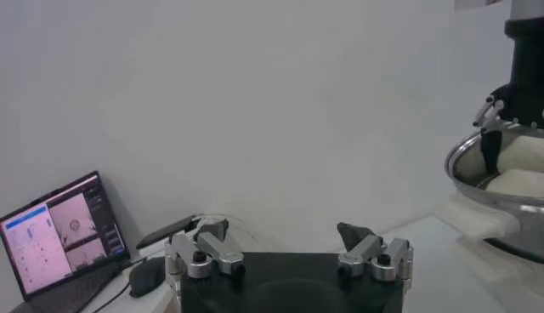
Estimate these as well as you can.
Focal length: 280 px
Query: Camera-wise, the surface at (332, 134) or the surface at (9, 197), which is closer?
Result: surface at (332, 134)
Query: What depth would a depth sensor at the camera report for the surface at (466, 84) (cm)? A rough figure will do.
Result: 60
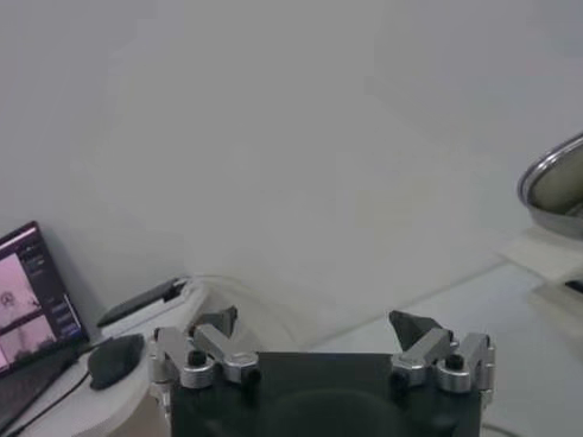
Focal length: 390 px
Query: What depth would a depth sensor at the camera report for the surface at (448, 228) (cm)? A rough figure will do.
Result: 68
